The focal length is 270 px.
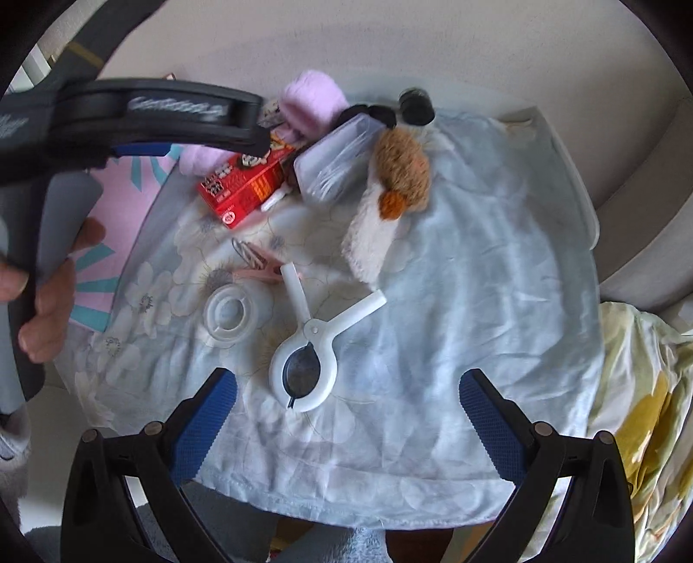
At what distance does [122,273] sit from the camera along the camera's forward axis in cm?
20.1

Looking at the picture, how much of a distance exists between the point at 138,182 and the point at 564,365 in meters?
0.419

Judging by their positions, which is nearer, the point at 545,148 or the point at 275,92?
the point at 545,148

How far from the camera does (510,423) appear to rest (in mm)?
63

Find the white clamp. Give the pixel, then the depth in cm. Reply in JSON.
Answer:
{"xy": [310, 360], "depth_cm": 15.5}

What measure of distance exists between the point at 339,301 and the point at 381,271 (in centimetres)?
3.3

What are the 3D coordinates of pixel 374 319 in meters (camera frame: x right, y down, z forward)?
(0.018, 0.018, 0.161)

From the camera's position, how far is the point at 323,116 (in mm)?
194

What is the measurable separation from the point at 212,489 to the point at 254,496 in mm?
35

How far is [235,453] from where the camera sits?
140 mm

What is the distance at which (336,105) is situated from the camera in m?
0.195

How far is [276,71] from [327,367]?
0.318 m

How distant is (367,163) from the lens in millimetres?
178

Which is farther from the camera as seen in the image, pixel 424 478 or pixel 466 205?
pixel 466 205

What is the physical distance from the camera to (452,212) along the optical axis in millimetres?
180

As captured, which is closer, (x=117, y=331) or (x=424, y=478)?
(x=424, y=478)

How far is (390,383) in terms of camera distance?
14.7 centimetres

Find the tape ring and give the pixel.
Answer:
[230, 316]

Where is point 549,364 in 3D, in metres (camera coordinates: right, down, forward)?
(0.139, 0.050, 0.135)
